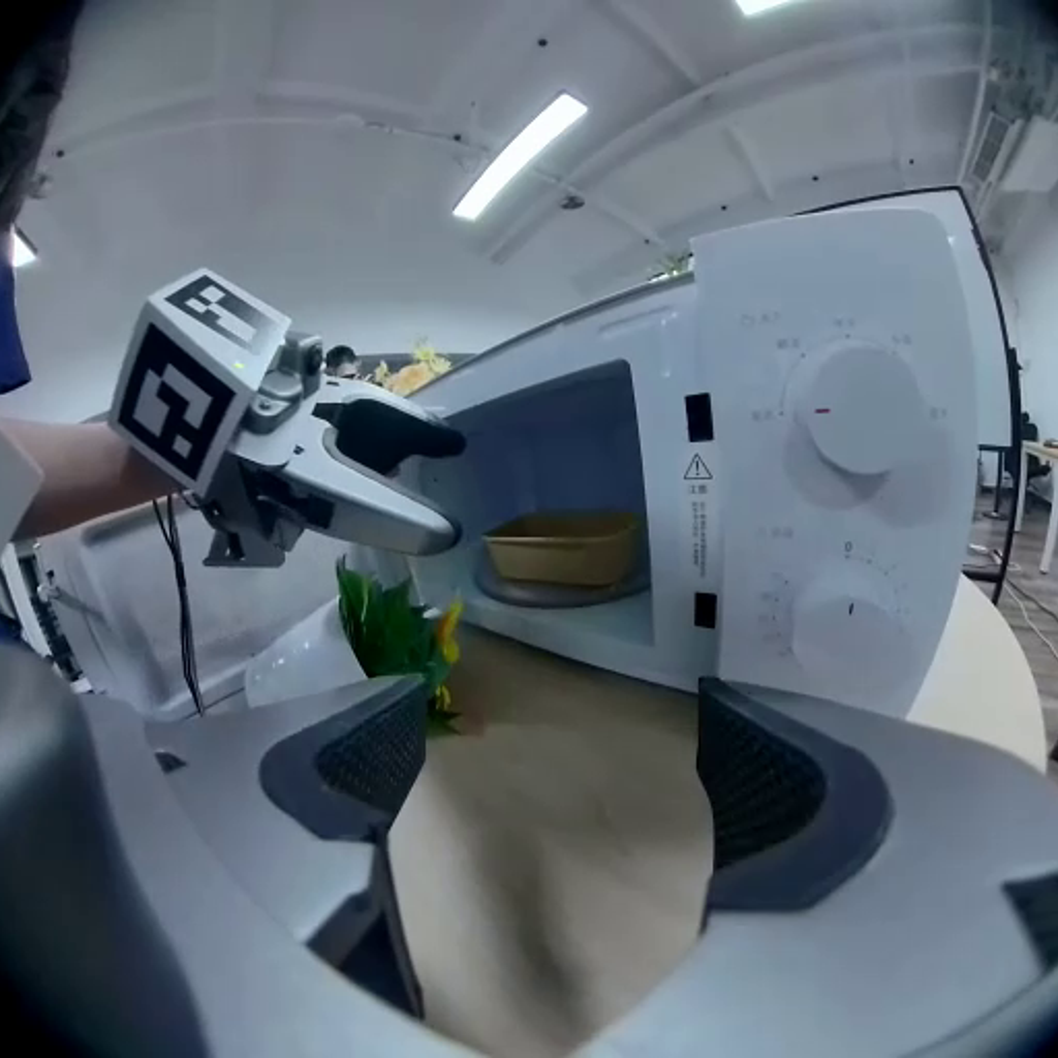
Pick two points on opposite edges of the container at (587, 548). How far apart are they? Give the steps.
Actual size ≈ 15.4 cm
Edge pixels: (488, 549), (635, 549)
Size in the image = 635 - 488 = 147 px
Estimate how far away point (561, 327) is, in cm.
16.3
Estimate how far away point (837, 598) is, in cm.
8.7
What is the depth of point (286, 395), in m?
0.118
